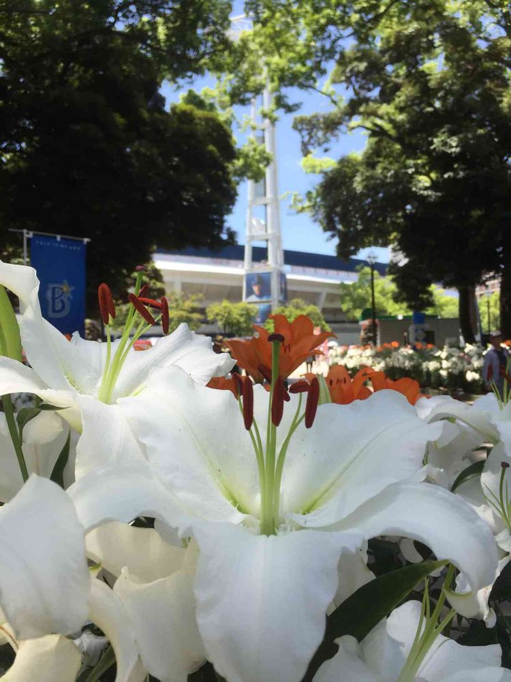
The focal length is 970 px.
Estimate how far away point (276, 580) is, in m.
0.45
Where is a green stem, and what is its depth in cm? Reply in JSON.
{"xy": [270, 446], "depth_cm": 46.3}
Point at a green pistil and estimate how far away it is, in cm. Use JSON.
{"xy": [122, 348], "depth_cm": 48.0}
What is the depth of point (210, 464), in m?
0.46
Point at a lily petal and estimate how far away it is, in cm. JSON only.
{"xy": [429, 526], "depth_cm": 45.2}
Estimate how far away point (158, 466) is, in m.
0.46
